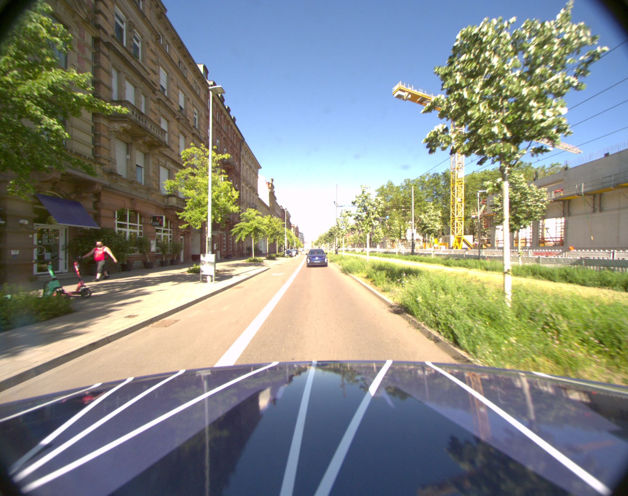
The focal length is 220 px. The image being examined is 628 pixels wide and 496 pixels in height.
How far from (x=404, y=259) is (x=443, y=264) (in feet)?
24.7

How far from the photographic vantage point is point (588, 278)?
31.5 feet

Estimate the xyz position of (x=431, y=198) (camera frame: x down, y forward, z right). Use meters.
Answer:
(-16.34, 70.15, 37.01)

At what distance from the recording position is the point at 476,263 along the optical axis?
1659 centimetres

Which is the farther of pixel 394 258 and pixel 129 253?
pixel 394 258

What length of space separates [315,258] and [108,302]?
14.0m

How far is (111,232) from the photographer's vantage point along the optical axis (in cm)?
1108

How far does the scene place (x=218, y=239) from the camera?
2713 centimetres

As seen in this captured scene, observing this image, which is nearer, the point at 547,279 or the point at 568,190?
the point at 547,279

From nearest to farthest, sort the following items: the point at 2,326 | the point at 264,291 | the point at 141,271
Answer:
the point at 2,326 < the point at 264,291 < the point at 141,271

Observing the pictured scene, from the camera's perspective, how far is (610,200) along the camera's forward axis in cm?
2232

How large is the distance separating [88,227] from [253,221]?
1539 cm

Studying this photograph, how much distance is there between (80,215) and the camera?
1009 cm

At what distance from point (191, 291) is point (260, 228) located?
15.9 metres

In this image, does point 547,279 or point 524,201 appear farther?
point 524,201

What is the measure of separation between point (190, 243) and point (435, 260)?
76.0ft

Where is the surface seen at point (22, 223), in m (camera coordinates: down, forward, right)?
(-1.01, 8.36, -11.08)

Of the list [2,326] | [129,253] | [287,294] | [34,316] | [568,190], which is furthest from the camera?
[568,190]

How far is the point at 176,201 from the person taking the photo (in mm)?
17485

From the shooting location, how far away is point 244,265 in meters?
20.6

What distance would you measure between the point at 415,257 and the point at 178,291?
23.8 meters

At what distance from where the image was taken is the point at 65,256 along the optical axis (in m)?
10.2

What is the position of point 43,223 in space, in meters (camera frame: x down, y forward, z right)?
(-1.31, 10.82, -13.30)
